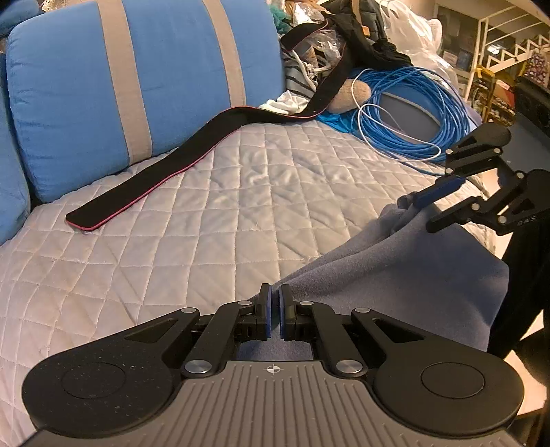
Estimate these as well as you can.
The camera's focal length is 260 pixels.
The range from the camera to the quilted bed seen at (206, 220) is thirty centimetres.
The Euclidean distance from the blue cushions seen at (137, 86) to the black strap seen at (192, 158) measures sixteen centimetres.
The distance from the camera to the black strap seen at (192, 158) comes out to thirty-eight centimetres.
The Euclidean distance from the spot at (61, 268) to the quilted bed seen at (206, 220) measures nineteen centimetres.
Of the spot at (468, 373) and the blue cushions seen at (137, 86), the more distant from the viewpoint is the blue cushions seen at (137, 86).
